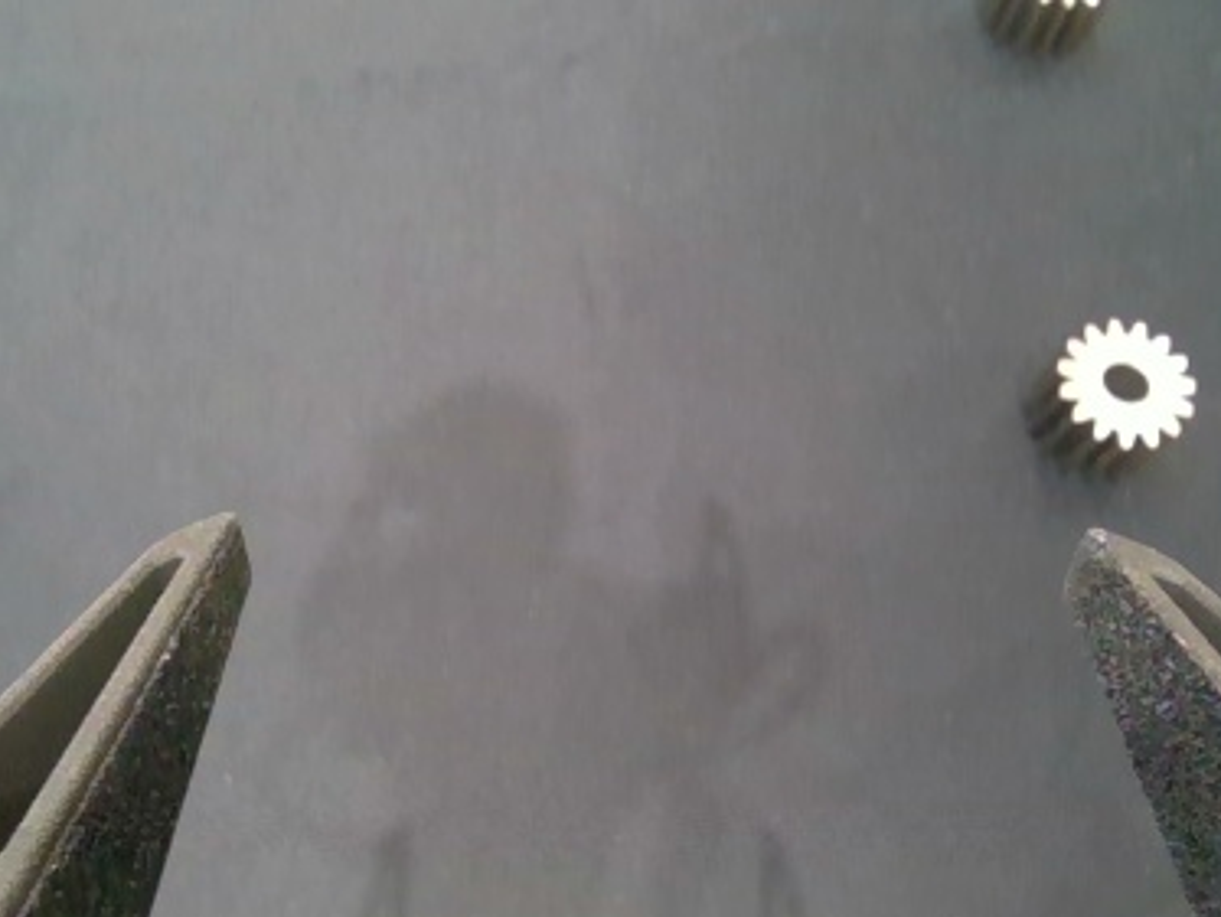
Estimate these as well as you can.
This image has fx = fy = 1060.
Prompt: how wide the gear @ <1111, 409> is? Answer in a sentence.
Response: That'd be about 0.04 m.

